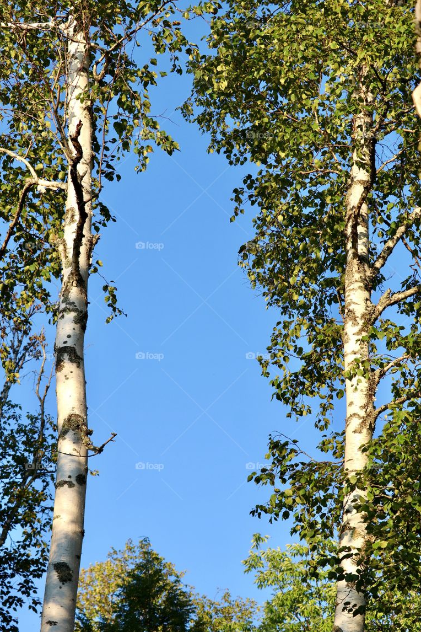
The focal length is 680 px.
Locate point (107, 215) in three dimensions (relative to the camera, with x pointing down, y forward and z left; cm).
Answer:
(-160, 1086, 163)

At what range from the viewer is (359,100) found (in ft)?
33.0

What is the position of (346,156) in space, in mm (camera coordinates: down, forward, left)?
(-2717, 11626, -2322)

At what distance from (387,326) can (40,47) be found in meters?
6.92

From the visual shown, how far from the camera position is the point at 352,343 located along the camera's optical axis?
29.8 ft

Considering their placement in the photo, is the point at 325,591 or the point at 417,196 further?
the point at 325,591

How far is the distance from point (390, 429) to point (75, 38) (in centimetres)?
666

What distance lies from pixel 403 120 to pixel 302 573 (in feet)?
54.6

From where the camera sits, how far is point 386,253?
1016 cm

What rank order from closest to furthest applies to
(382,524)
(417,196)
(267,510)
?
1. (382,524)
2. (267,510)
3. (417,196)

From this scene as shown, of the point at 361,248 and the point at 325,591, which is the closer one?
the point at 361,248

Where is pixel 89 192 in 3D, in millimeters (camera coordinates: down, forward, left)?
(-1526, 8468, 1498)

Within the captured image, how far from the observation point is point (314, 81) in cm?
1077

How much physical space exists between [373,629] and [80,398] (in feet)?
17.5

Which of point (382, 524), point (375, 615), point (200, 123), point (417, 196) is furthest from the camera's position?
point (375, 615)

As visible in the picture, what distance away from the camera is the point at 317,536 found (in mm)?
9175

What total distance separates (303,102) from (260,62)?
4.58 ft

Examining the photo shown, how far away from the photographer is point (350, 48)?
31.7ft

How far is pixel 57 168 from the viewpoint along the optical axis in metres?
10.7

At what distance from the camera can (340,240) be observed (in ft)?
36.5

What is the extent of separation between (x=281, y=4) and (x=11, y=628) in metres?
16.2

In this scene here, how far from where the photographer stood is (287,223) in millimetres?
11049

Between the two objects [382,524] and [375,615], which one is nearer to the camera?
[382,524]
